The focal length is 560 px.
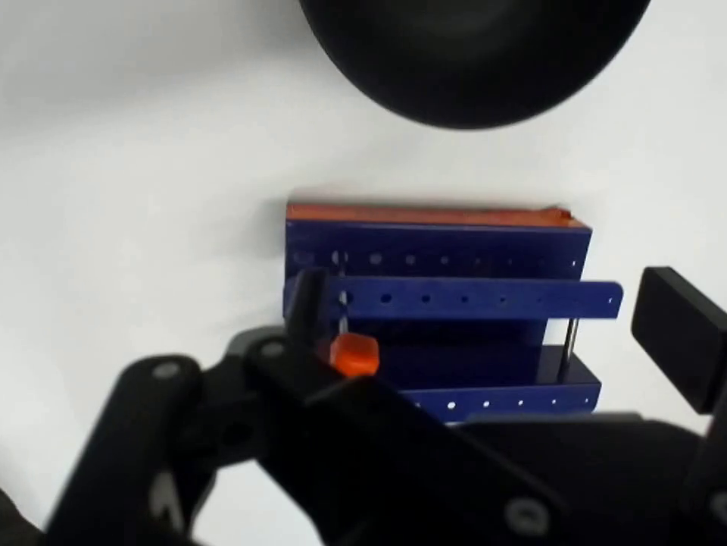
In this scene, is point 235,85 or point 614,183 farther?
point 614,183

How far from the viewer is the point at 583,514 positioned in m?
0.073

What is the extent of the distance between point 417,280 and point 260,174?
4.74 inches

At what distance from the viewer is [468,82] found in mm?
304

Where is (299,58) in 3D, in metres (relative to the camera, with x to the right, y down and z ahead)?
(-0.037, -0.124, 0.324)

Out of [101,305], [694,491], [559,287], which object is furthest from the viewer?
[101,305]

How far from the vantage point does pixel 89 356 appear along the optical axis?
0.385m

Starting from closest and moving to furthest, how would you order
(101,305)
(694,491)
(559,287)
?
1. (694,491)
2. (559,287)
3. (101,305)

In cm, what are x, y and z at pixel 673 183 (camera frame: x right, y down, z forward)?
(21.7, -6.3, 37.8)

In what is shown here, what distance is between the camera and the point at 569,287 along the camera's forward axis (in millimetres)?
323

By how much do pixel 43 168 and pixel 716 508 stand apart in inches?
14.33

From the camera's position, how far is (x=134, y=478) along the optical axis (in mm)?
80

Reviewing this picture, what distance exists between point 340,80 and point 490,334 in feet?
0.613

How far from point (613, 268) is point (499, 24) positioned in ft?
0.643

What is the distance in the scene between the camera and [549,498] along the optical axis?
68 millimetres

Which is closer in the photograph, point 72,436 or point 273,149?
point 273,149

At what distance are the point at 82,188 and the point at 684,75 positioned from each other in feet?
1.258

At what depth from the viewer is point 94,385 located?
39.3cm

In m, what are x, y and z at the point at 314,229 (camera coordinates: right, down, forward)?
(-0.028, -0.026, 0.328)

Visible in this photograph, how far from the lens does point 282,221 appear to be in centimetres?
36.3

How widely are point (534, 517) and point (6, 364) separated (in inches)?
15.96

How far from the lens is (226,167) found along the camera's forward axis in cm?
34.4
